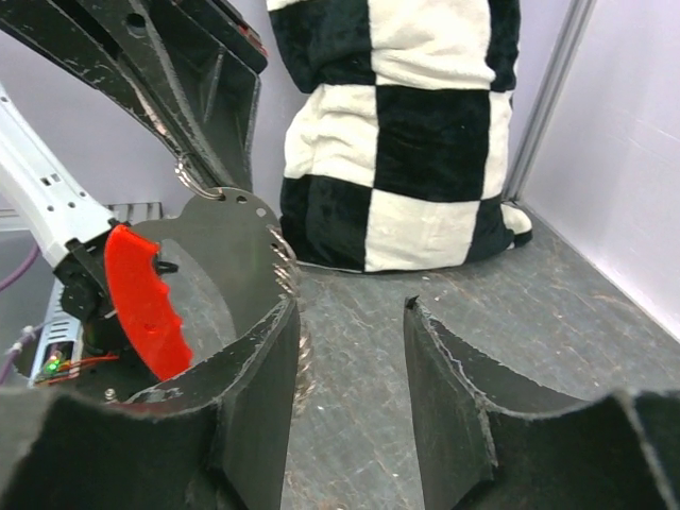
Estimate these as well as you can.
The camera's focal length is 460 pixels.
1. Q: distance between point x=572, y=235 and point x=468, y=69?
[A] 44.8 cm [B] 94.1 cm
[A]
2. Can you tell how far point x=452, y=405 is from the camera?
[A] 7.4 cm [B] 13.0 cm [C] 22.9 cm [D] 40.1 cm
[A]
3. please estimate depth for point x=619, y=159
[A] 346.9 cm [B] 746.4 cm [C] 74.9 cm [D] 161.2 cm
[C]
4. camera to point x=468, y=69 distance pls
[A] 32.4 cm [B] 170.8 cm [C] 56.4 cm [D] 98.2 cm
[C]
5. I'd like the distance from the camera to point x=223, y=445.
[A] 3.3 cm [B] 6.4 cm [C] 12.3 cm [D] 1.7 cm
[B]
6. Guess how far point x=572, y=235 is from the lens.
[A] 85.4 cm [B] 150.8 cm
[A]
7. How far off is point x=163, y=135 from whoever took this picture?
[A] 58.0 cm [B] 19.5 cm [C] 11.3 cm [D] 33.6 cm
[B]
